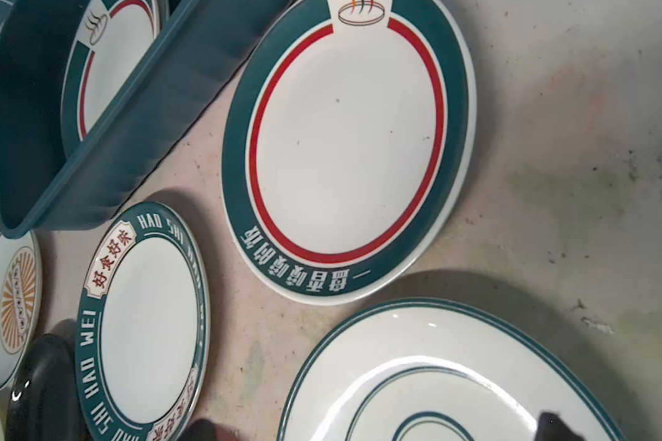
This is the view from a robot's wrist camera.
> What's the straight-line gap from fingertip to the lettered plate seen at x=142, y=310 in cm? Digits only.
32.6
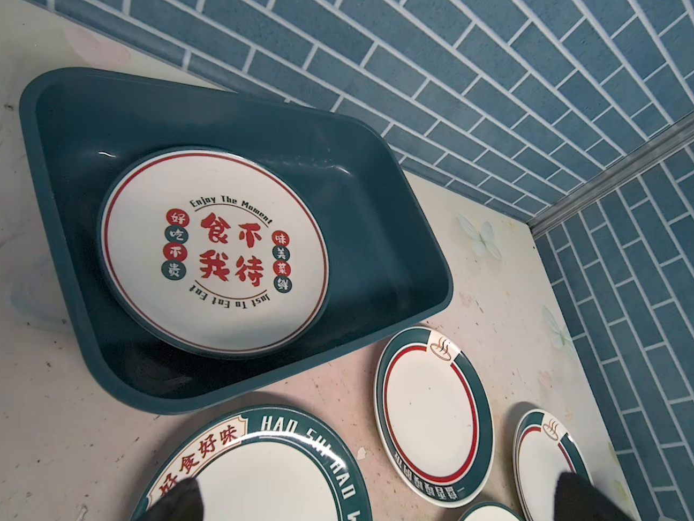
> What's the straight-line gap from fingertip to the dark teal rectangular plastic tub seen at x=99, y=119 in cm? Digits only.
34.2
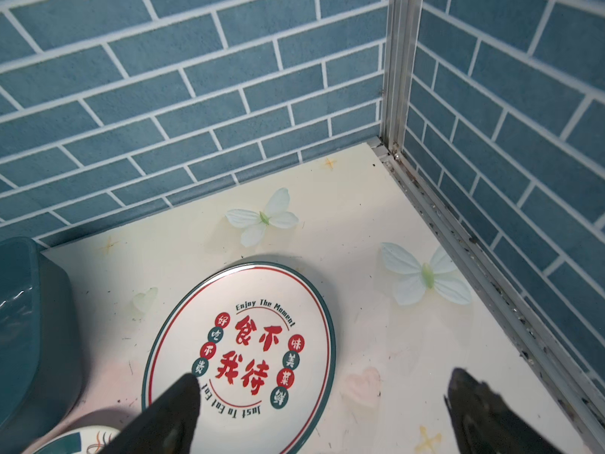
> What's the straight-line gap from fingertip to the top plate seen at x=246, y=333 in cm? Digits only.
23.1
